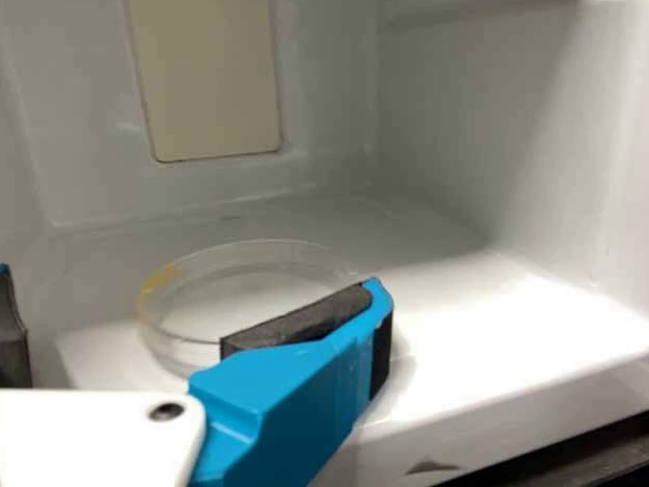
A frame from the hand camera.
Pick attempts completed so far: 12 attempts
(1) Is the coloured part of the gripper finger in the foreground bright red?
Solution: No, it's blue
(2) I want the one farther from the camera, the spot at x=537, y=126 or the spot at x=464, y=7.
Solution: The spot at x=464, y=7 lies farther out.
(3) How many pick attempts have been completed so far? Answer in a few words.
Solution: 12 attempts
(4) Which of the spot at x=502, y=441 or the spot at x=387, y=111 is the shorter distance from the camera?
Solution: the spot at x=502, y=441
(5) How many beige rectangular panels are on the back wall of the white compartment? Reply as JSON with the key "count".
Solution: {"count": 1}
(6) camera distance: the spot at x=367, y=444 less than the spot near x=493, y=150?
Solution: Yes
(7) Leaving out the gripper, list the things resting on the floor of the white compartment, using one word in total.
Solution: Dish
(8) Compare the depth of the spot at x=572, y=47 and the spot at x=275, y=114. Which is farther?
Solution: Farther: the spot at x=275, y=114
